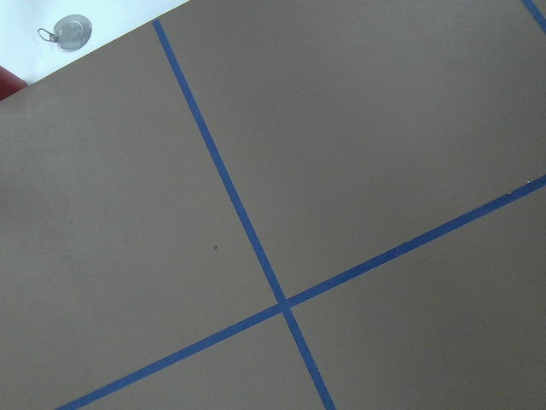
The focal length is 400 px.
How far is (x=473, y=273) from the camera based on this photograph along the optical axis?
0.412 metres

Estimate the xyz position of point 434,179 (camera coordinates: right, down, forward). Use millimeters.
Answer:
(177, -29, 433)

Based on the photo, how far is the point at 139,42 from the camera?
51.4cm

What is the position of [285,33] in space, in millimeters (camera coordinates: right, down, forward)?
(15, -213, 487)

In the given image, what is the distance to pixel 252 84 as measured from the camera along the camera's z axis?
1.581ft

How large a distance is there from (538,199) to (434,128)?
5.11 inches

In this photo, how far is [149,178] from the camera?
48.1cm

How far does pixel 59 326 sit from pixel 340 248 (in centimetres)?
34.1

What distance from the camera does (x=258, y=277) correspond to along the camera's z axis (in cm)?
44.2

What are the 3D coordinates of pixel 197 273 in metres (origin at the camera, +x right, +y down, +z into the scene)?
(-0.086, 0.077, 0.453)

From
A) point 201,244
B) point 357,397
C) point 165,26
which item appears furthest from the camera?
point 165,26

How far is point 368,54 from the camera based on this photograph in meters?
0.468

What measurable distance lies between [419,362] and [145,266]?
12.48 inches

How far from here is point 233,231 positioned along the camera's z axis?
0.455 metres

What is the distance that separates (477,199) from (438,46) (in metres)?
0.183

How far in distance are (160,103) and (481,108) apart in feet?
1.235

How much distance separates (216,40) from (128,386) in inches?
16.69

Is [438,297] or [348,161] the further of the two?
[348,161]

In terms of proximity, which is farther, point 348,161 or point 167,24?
point 167,24

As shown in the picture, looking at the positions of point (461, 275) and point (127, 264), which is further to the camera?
point (127, 264)

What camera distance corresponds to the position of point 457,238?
0.420 meters

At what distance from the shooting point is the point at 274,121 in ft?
1.543

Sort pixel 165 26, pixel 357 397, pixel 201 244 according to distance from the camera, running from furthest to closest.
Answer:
pixel 165 26 > pixel 201 244 > pixel 357 397
